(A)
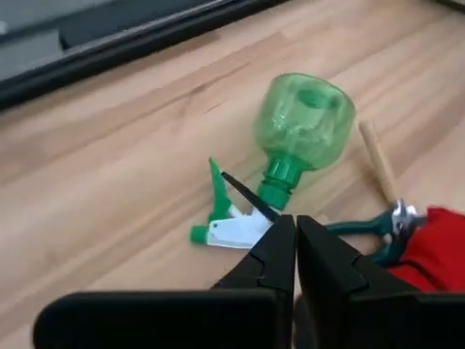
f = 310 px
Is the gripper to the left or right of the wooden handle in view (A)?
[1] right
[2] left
[2] left
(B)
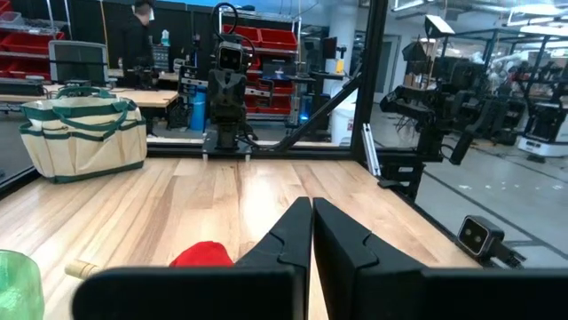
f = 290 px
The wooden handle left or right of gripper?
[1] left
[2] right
[1] left
